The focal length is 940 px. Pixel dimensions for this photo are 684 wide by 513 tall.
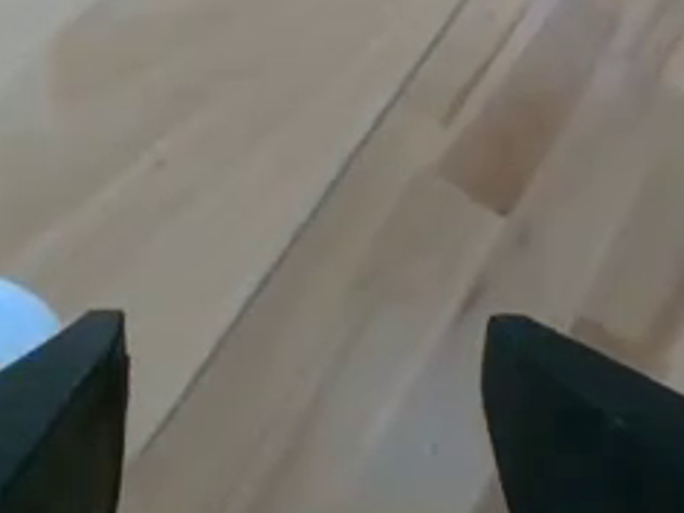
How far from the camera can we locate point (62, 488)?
0.248 ft

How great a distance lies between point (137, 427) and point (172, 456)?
14.9cm

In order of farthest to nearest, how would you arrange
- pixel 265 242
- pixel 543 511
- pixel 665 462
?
pixel 265 242 → pixel 543 511 → pixel 665 462

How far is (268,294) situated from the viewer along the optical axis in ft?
1.25

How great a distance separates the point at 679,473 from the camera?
2.88 inches

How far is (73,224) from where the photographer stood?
21.6cm

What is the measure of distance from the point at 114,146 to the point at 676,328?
28.3cm

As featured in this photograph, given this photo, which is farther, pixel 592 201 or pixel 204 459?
pixel 592 201

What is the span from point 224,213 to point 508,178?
23.0 centimetres

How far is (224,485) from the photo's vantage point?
346 millimetres

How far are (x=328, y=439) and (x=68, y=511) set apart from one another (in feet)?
0.95

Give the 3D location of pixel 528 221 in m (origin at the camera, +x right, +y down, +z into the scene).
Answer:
(0.081, -0.016, 0.425)

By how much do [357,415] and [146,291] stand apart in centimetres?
17.2

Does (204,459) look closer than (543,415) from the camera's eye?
No

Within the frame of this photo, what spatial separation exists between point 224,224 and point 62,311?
4.4 centimetres

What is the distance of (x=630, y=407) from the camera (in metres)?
0.09

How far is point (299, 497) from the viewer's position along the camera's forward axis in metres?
0.35

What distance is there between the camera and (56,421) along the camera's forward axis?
0.246 feet

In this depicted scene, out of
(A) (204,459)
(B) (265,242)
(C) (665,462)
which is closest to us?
(C) (665,462)

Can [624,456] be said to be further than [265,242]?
No

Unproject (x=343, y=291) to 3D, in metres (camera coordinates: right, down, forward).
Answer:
(0.000, 0.014, 0.389)

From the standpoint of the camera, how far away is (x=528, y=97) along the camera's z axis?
0.45 meters

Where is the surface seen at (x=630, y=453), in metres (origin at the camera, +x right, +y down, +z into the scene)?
(0.023, 0.016, 0.079)
